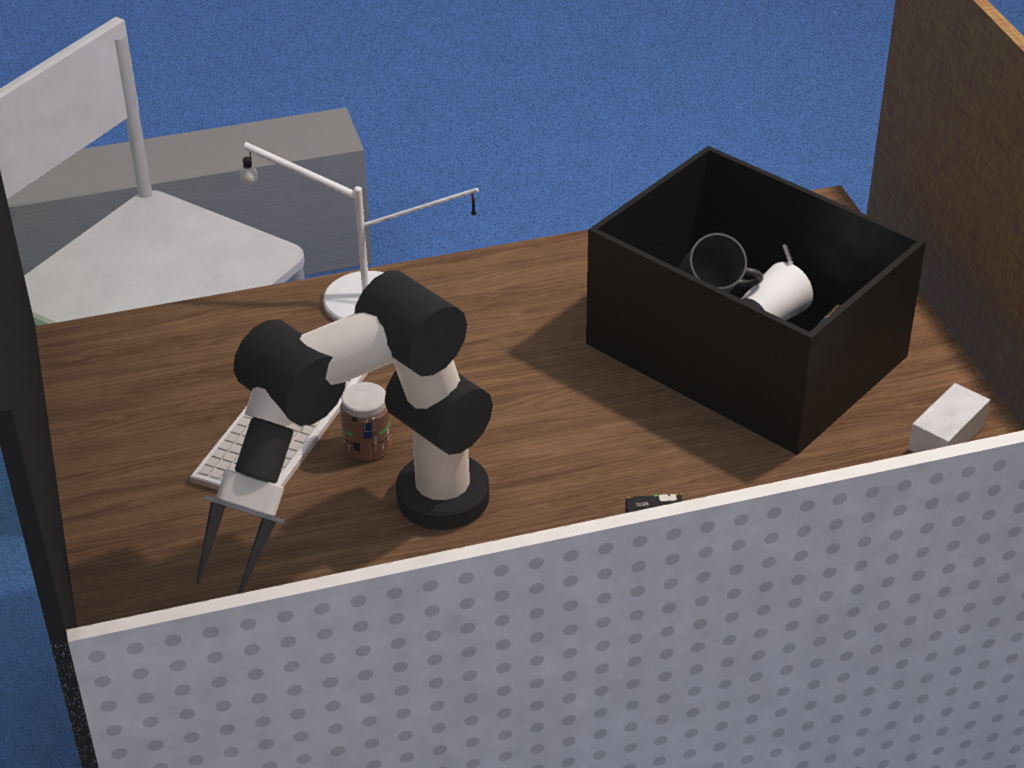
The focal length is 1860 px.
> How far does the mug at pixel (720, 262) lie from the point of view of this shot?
Approximately 287 centimetres.
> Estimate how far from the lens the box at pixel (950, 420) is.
Close to 270 centimetres.
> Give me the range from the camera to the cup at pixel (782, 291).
Close to 281 centimetres.
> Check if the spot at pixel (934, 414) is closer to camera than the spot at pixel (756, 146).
Yes
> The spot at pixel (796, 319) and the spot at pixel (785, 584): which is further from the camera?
The spot at pixel (796, 319) is the farther one.
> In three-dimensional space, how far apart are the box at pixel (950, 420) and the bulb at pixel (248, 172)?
Around 112 centimetres.
